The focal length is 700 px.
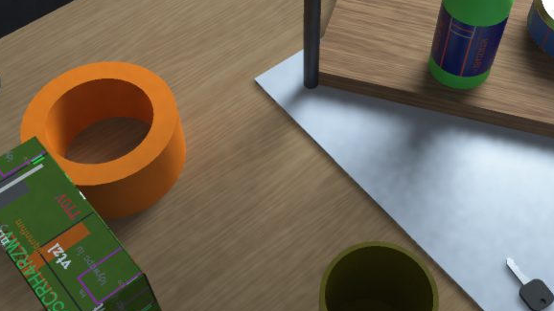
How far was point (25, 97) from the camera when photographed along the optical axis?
58.2cm

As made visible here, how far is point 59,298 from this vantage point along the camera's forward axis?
31.9 cm

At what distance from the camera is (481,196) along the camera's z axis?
1.690 feet

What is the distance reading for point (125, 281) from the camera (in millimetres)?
322

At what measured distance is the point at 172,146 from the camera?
50.4 cm

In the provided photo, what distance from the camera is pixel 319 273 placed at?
489 millimetres

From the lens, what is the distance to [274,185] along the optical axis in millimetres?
529
